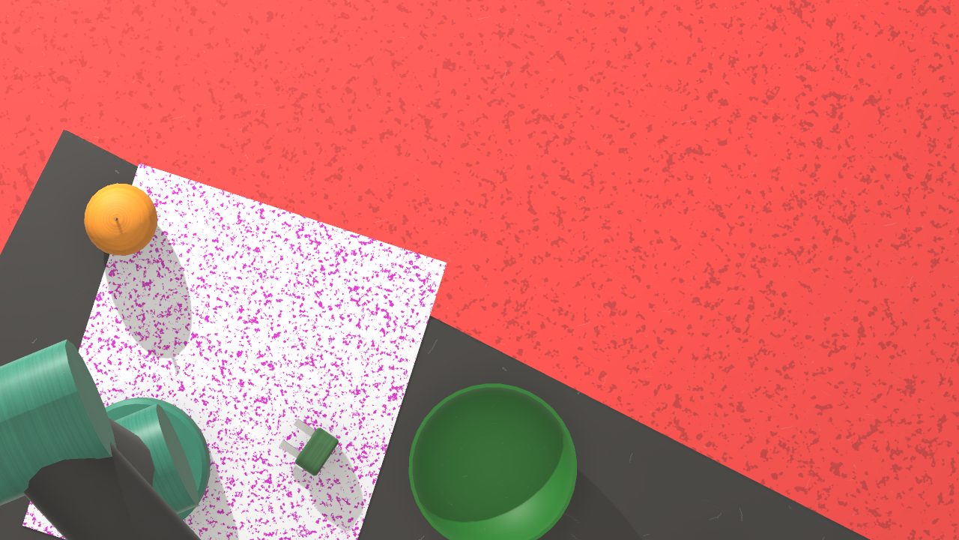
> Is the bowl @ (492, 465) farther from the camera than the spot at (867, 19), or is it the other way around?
the spot at (867, 19)
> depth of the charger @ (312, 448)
2.28m
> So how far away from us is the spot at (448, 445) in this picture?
2.30m
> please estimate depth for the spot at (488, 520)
2.29m
